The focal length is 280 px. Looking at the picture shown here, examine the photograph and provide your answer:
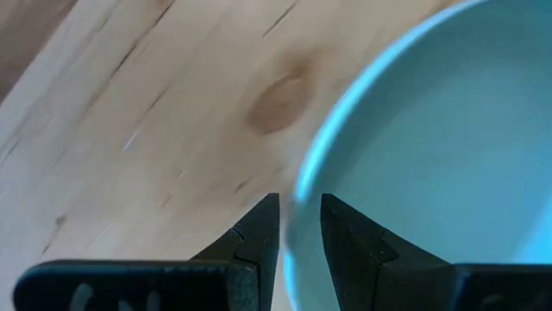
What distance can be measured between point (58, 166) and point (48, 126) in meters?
0.013

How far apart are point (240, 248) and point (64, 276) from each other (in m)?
0.035

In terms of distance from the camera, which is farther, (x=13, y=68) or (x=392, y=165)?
(x=392, y=165)

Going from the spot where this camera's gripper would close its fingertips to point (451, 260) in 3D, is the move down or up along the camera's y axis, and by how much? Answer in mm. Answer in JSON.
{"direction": "down", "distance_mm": 38}

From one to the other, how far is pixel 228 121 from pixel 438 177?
10.4 centimetres

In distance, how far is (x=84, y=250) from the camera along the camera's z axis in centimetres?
10.0

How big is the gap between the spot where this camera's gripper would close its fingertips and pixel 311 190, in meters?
0.008

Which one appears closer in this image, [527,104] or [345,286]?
[345,286]

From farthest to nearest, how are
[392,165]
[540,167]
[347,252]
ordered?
[540,167] → [392,165] → [347,252]

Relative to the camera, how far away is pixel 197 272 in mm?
35

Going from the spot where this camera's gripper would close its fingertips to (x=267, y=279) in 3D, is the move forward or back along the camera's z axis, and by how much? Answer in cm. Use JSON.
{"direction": "back", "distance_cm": 4.4}

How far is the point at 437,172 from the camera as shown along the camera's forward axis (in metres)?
0.133

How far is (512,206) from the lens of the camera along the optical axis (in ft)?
0.511

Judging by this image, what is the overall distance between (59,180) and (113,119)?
0.090ft

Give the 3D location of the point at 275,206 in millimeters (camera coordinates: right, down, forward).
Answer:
(-1, 16, 90)

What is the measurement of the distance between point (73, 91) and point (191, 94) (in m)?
0.034

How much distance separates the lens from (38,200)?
0.091 meters

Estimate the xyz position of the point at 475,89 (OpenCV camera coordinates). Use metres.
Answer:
(0.088, -0.030, 0.122)

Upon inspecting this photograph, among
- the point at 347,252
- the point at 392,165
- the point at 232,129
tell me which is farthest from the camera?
the point at 392,165

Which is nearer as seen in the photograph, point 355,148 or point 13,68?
point 13,68

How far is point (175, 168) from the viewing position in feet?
0.331

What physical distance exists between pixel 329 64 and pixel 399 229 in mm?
87

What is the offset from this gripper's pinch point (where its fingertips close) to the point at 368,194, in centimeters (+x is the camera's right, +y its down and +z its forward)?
(3.0, -0.3, 1.5)

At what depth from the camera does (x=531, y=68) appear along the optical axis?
12.6 centimetres

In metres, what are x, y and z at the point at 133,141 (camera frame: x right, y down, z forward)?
(-0.049, -0.006, 0.094)

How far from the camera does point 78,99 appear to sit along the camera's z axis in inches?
3.36

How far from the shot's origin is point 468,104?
0.125 metres
